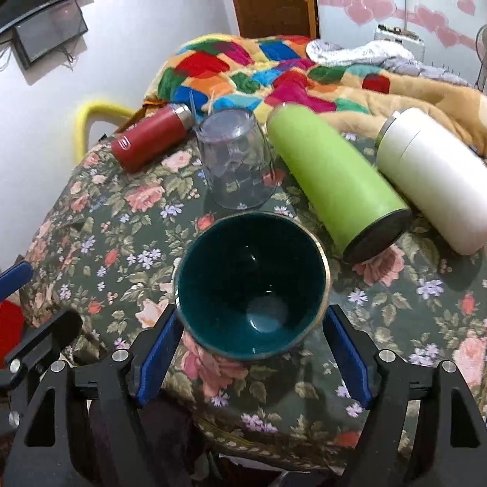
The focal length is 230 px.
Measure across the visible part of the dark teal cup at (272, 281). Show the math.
Real size ≈ 6.9 cm
Opposite edges: (176, 299), (329, 271)
Size in pixels = √((329 - 176)² + (299 - 271)²) = 156 px
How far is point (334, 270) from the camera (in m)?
0.18
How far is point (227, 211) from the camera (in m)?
0.23
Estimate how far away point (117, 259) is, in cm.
23.1
